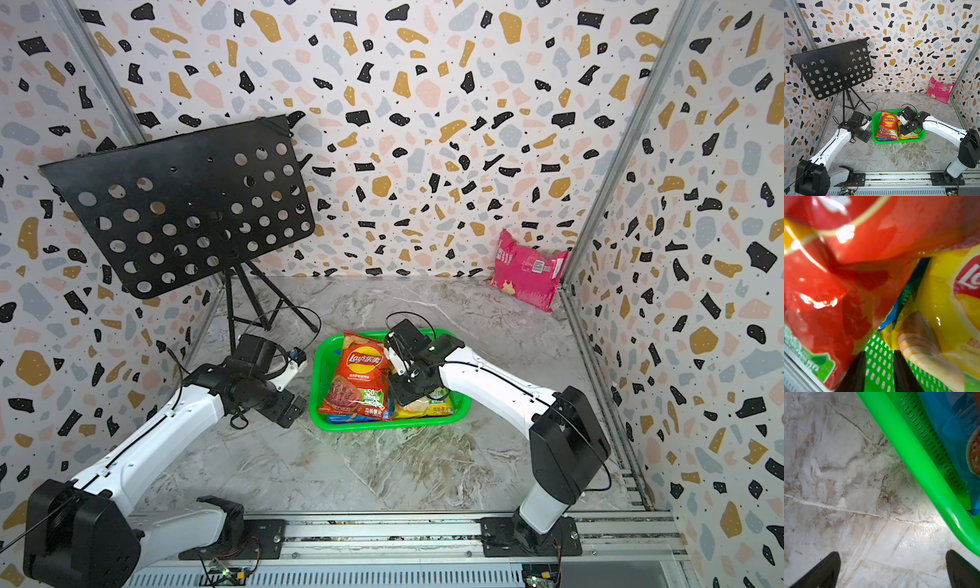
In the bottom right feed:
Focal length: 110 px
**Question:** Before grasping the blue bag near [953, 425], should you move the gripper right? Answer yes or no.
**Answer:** yes

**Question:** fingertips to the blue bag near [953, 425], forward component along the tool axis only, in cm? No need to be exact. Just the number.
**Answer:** 6

